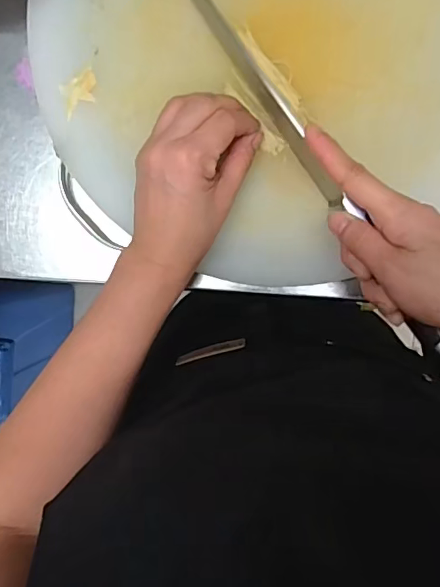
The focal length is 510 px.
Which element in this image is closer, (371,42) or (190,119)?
(190,119)

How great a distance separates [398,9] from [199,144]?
173 millimetres

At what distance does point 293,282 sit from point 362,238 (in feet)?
0.287

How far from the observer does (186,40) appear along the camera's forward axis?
0.359 m

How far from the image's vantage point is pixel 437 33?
0.352 m

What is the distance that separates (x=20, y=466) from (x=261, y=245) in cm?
22.2

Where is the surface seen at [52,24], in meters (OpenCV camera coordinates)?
(-0.124, -0.199, 0.368)

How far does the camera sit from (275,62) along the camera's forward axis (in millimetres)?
356

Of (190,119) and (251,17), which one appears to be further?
(251,17)

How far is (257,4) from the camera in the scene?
13.96 inches

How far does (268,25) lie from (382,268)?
0.191m

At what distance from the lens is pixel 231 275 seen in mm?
389

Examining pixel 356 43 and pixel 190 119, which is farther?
pixel 356 43

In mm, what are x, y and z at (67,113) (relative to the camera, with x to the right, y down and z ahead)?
(-115, -135, 374)

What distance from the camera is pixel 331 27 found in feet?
1.160

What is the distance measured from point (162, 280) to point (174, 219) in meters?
0.041

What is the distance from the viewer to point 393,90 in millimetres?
357

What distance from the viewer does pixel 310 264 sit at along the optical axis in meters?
0.381

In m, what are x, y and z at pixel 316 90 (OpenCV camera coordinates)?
(0.067, -0.142, 0.356)

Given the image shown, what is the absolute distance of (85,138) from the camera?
37.6 cm

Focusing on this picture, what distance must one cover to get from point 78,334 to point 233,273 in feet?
0.414
